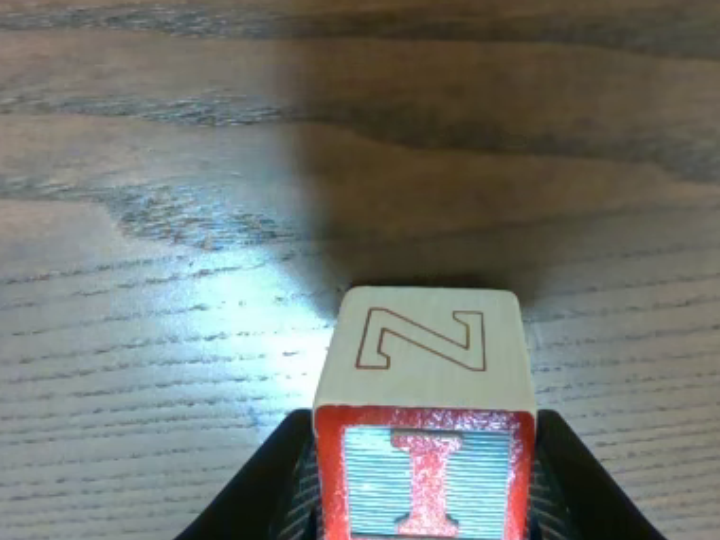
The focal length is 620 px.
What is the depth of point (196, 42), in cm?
9.4
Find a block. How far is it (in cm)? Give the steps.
Pixel: (423, 414)
Opposite edges: (315, 426), (533, 426)
Apparent size = 533 - 315 = 218 px
Physical size ≈ 2.9 cm
Distance = focal length · physical size / apparent size = 620 · 2.9 / 218 = 8.2 cm
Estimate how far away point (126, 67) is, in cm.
9.5
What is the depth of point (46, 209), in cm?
10.3
